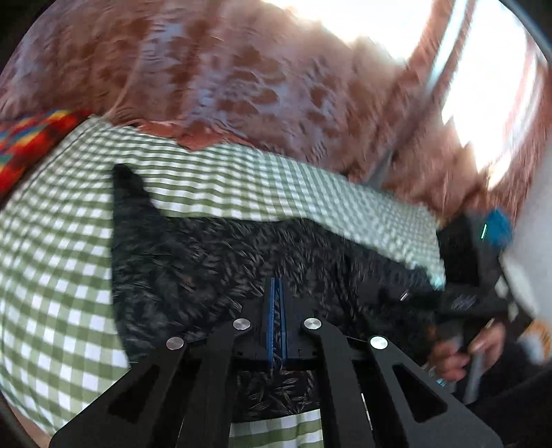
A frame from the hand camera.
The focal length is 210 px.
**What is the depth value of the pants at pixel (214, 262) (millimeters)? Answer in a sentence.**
Its depth is about 218 millimetres.

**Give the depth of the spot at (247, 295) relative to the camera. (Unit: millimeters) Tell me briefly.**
Roughly 198 millimetres.

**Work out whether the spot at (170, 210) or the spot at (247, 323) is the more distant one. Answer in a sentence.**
That's the spot at (170, 210).

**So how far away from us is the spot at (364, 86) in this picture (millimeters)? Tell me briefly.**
Roughly 401 millimetres from the viewpoint.

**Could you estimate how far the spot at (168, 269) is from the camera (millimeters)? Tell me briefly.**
Estimated at 187 millimetres.

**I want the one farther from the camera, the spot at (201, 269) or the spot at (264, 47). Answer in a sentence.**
My answer is the spot at (264, 47).

